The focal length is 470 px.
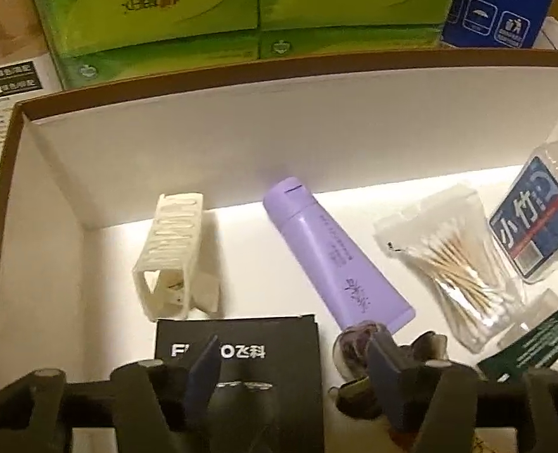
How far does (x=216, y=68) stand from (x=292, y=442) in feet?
0.583

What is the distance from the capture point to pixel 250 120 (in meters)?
0.249

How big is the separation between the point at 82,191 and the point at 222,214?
0.307ft

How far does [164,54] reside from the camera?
11.34 inches

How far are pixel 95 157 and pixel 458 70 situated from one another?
0.208m

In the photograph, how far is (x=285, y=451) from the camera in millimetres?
193

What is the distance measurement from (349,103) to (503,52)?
0.096 meters

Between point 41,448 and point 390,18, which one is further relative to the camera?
point 390,18

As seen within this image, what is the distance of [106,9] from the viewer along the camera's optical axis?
247mm

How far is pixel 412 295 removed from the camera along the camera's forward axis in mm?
285

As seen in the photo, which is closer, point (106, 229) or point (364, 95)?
point (364, 95)

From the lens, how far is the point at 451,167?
32.5 cm

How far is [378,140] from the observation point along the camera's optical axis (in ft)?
0.931

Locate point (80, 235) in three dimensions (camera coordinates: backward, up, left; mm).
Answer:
(-290, -6, 130)

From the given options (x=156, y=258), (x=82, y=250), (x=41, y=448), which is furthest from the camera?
(x=82, y=250)

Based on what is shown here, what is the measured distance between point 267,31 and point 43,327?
0.221 m

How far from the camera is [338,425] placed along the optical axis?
24.2cm

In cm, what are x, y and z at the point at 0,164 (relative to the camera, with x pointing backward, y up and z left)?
(-18.5, 2.8, 12.5)

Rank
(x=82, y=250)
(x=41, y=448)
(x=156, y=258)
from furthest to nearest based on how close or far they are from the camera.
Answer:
(x=82, y=250), (x=156, y=258), (x=41, y=448)

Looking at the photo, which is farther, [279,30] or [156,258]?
[279,30]

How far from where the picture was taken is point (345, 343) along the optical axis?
0.767 ft

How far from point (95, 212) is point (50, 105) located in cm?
9.4

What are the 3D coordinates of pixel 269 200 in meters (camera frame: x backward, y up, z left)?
(-0.291, 0.016, 0.006)
